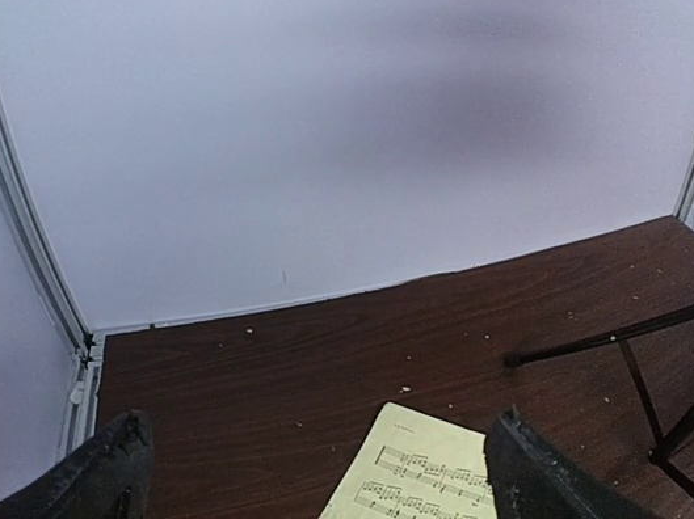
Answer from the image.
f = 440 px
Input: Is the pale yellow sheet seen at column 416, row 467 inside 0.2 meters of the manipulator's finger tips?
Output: No
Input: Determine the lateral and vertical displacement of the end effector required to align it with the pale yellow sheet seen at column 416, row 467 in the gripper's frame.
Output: Right 0.097 meters and down 0.298 meters
